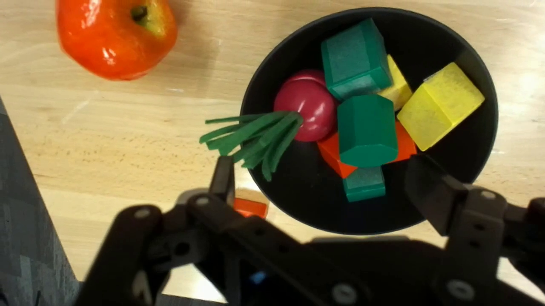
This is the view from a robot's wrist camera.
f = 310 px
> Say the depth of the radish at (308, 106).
I'd estimate 219mm.
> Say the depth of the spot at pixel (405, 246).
I'd estimate 93mm.
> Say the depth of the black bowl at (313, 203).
I'd estimate 265mm.
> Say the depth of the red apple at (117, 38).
I'd estimate 201mm.
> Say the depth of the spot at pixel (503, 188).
I'd estimate 289mm.
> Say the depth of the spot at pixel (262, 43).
I'd estimate 256mm.
